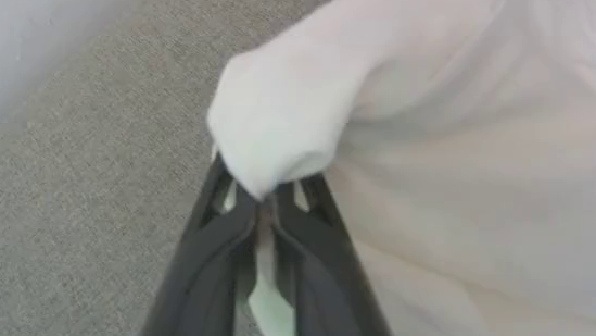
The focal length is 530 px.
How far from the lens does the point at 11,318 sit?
0.235 meters

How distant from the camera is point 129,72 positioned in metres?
0.271

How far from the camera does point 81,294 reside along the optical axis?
0.754 ft

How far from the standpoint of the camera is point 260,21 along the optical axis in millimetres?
261

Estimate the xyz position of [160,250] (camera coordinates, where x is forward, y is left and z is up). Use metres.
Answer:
(0.228, 0.056, -0.033)

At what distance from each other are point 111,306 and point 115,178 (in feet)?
0.179

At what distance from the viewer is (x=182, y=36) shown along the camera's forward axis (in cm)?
27.1

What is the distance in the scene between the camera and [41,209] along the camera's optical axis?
0.252m

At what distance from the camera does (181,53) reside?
26.6 cm

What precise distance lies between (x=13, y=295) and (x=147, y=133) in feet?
0.285

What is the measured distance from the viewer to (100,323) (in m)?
0.223

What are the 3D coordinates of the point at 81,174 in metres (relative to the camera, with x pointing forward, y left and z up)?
(0.253, 0.100, -0.003)

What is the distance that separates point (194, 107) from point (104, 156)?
0.048 metres

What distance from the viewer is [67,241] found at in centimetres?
24.1

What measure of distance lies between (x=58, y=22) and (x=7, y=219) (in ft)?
0.608

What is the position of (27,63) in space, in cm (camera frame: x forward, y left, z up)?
(39.0, 20.2, 7.6)
